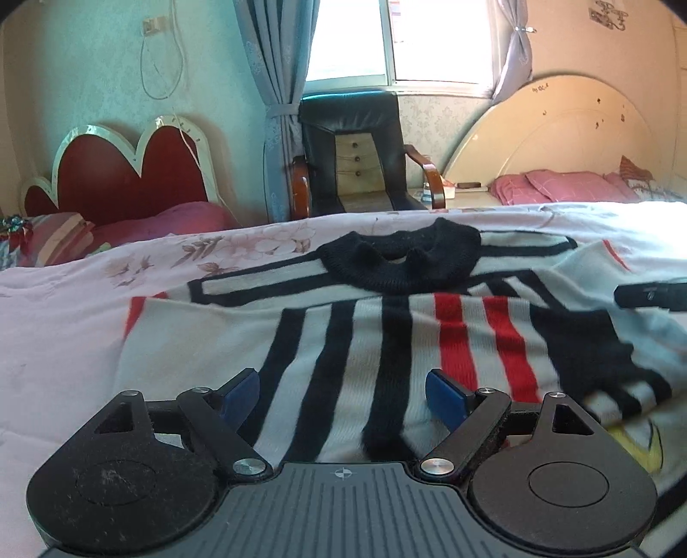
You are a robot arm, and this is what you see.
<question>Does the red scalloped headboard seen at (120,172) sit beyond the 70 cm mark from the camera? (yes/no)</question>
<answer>yes</answer>
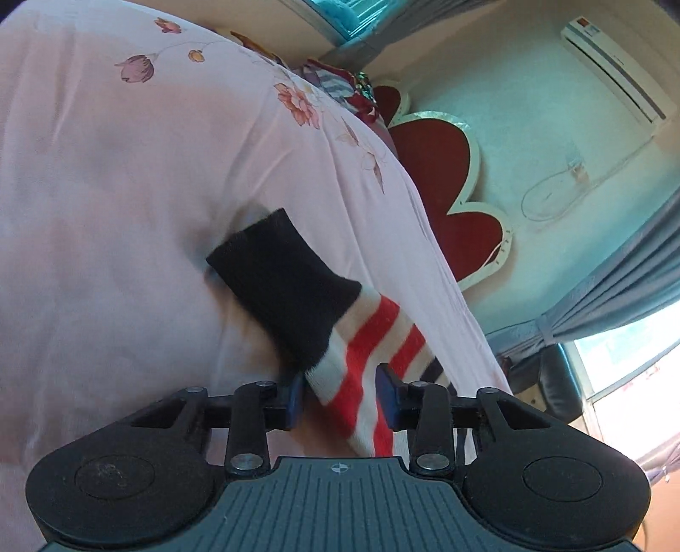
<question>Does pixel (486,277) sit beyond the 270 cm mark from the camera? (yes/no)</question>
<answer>no</answer>
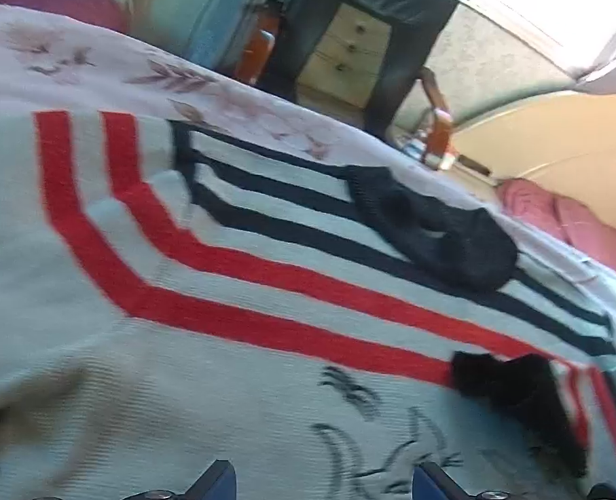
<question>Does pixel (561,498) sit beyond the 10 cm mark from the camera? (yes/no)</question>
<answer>yes</answer>
